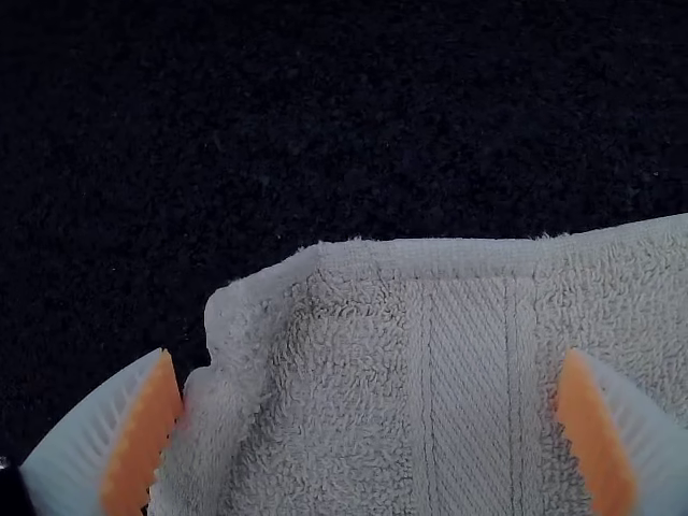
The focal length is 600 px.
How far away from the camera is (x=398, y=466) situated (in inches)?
4.46

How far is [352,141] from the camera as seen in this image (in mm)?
127

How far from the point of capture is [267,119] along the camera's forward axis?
0.130m

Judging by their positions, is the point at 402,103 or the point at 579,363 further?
the point at 402,103

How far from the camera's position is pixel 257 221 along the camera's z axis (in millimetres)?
126

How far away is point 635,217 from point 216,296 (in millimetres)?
91

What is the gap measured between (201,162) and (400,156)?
4.6cm

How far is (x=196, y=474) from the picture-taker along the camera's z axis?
11.4 cm

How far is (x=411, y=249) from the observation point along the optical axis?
0.391ft

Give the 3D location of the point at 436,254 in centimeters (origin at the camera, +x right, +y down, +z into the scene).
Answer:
(1.2, -0.3, 11.8)

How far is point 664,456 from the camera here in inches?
3.19

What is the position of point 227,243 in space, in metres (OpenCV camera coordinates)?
(-0.032, -0.005, 0.126)

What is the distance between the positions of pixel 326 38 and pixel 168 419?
0.093 meters

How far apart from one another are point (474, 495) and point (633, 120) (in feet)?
0.294

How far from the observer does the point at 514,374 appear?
11.4 cm

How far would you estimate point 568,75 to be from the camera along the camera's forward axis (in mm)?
124

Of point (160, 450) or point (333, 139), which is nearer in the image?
point (160, 450)

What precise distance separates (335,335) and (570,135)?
67 mm

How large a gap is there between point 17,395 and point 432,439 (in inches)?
4.20

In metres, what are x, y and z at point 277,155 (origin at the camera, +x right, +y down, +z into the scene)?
(-0.022, -0.025, 0.128)
